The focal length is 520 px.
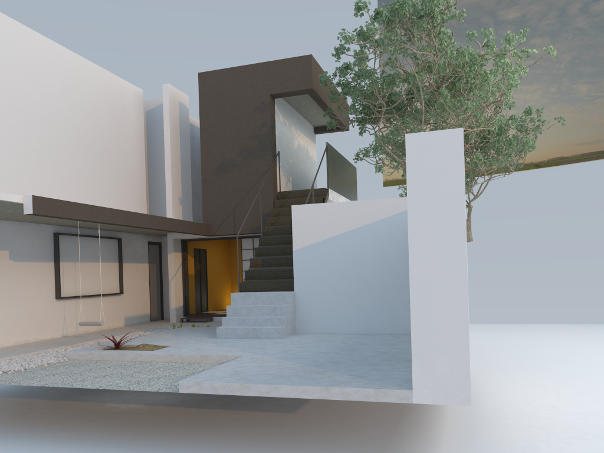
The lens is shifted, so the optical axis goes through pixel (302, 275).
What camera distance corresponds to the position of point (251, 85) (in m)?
11.6

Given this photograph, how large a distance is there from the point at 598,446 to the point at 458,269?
2.49 meters

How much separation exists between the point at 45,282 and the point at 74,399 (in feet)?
9.60

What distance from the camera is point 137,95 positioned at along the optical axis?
12770 millimetres

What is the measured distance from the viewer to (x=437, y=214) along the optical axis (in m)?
4.48

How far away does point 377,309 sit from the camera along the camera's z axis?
28.5 ft

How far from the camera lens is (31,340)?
9483 millimetres

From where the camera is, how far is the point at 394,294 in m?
8.60

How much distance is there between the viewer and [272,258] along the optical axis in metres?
9.98

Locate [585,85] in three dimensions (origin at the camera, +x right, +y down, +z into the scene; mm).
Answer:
(10197, -6854, 18737)

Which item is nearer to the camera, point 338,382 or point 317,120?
point 338,382

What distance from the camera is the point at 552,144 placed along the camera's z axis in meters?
19.5

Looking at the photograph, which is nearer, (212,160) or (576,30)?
(212,160)

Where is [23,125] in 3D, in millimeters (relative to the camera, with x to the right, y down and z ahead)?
(-5048, -2719, 9452)

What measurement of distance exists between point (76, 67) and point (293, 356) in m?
8.17

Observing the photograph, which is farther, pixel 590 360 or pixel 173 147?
pixel 173 147

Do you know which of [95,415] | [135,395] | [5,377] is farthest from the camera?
[135,395]

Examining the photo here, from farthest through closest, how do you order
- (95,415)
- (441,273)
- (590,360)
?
1. (590,360)
2. (95,415)
3. (441,273)

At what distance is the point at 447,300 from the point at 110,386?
12.0ft

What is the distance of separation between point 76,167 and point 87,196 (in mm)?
627

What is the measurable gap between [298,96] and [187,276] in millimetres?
5162

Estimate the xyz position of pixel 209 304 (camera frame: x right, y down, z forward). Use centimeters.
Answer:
(-255, 79, 1428)

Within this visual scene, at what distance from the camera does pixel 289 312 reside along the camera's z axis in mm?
8811
